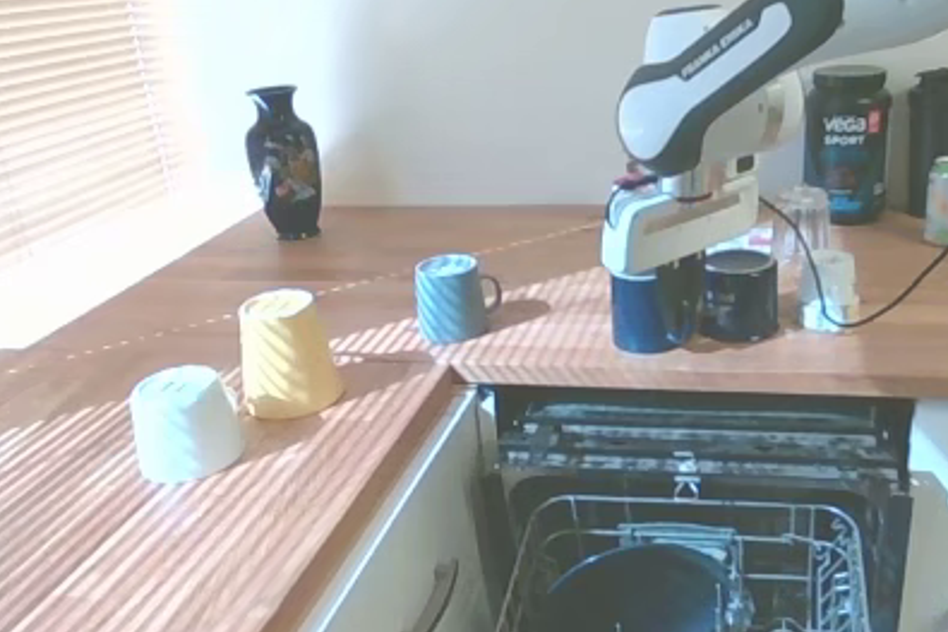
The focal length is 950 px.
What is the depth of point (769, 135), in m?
0.859
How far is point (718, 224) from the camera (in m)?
1.030
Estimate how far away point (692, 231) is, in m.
1.008
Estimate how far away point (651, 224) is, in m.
0.972
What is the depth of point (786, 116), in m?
0.856
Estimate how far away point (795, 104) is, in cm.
85.7
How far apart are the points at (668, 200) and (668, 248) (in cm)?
5.3
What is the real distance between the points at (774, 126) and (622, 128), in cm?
13.7
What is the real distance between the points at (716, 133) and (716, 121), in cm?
2.6
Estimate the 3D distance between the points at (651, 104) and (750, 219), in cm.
29.2
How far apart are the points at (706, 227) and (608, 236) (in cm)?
12.1
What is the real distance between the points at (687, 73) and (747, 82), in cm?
6.0
